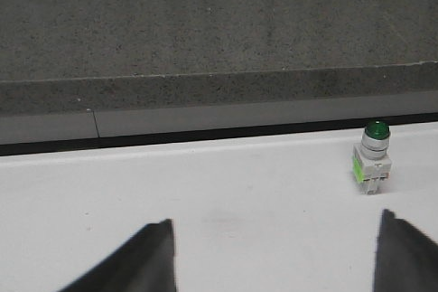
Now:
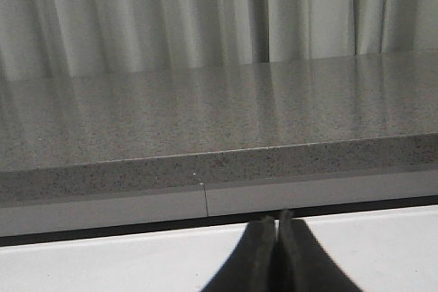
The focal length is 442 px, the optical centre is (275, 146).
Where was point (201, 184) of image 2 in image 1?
[88, 110]
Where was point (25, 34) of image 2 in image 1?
out of view
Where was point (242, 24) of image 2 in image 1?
out of view
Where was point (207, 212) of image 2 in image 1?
[98, 134]
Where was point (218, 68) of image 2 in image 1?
out of view
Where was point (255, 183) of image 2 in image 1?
[151, 108]
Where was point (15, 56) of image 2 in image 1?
out of view
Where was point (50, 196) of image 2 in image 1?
out of view
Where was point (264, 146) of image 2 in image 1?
[160, 73]
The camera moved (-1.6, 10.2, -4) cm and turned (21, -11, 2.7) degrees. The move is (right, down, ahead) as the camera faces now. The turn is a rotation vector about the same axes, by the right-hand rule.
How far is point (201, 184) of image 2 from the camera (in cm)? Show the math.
Match in image 1: (88, 110)
Lens distortion: small
Without the rotation = (88, 110) rotated by (-21, 11, -2.7) degrees = (179, 280)
Disparity in y = 280 - 184 = 96 px
Pixels from centre = 280 - 146 = 134 px
Depth = (focal length × move down - pixels from centre × move ahead) / disparity = (442 × 10.2 - 134 × (-4)) / 96 = (4508.4 - (-536)) / 96 = 5044.4 / 96 = 52.5 cm
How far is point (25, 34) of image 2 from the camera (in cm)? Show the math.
Match in image 1: out of view, so can't triangulate
Depth by eye ≈ 105.7 cm
